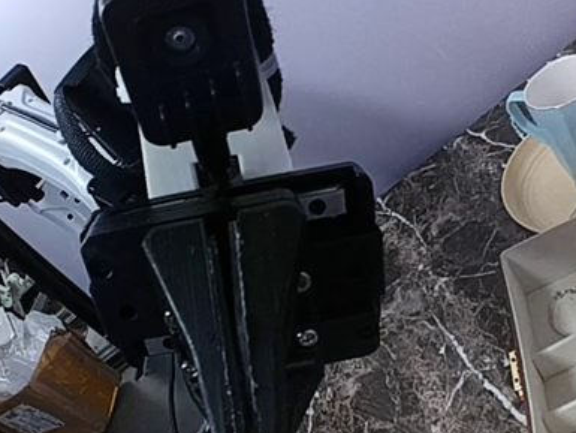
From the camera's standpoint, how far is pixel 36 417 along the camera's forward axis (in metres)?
0.720

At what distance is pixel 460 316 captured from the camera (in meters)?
0.469

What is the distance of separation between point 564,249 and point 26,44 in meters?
0.685

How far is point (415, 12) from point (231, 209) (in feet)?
2.015

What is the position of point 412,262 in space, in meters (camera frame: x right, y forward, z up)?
(0.143, 0.576, -0.052)

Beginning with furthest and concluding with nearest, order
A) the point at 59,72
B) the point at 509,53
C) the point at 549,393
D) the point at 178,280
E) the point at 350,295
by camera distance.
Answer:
the point at 509,53 > the point at 59,72 > the point at 549,393 > the point at 350,295 > the point at 178,280

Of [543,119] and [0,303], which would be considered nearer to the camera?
[543,119]

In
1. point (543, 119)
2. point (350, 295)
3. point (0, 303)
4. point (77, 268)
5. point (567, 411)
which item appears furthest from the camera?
point (0, 303)

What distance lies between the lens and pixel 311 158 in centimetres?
74.3

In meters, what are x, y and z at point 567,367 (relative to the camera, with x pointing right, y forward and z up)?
(0.216, 0.342, -0.113)

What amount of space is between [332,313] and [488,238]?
393 mm

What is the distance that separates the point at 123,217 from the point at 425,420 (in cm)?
35.1

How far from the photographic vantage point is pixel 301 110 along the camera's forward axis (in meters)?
0.709

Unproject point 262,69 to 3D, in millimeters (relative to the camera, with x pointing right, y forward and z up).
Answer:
(-7, 152, 45)

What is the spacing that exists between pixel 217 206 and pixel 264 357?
0.057 meters

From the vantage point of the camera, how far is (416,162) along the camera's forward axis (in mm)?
765

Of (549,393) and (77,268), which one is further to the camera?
(77,268)

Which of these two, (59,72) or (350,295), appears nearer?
(350,295)

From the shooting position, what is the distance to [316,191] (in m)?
0.172

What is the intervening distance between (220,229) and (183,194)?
0.96 inches

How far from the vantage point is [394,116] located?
0.727m

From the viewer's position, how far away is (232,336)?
12.4cm

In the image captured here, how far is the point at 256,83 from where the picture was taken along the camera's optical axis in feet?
0.445
